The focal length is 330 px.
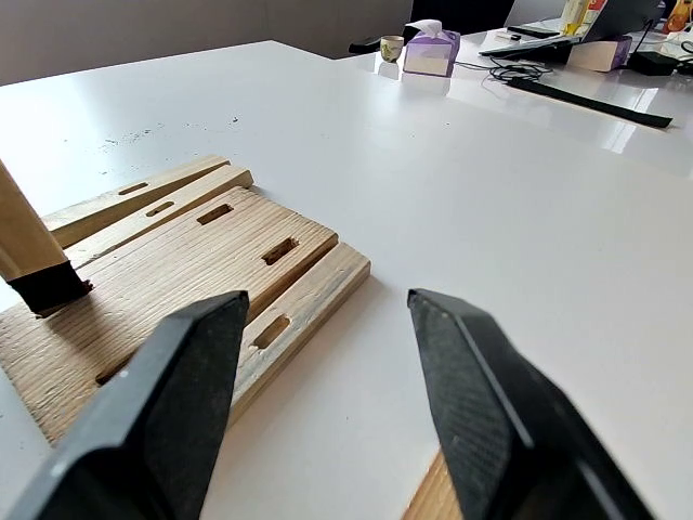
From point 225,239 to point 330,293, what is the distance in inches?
3.74

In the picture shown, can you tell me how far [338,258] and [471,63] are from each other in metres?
0.766

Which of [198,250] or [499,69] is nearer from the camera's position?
[198,250]

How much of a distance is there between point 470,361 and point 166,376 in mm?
57

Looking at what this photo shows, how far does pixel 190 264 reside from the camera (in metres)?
0.226

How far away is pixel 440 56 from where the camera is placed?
68.8 cm

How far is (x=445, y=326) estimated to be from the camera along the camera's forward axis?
0.075 m

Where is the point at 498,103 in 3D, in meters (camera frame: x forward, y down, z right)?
(0.572, -0.304, 0.272)

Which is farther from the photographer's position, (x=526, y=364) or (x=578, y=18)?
(x=578, y=18)

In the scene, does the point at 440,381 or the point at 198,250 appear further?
the point at 198,250

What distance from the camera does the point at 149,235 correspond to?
245 millimetres

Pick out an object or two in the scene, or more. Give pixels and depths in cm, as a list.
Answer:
- board [162,272]: 21.9 cm

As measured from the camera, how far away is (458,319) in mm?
71

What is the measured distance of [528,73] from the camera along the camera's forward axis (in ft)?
2.311

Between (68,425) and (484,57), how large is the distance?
98.8 cm

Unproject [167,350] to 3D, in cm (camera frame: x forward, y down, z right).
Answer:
(6.4, 1.4, -3.4)

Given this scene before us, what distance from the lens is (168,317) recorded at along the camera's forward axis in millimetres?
74

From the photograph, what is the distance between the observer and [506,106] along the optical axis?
0.563 metres
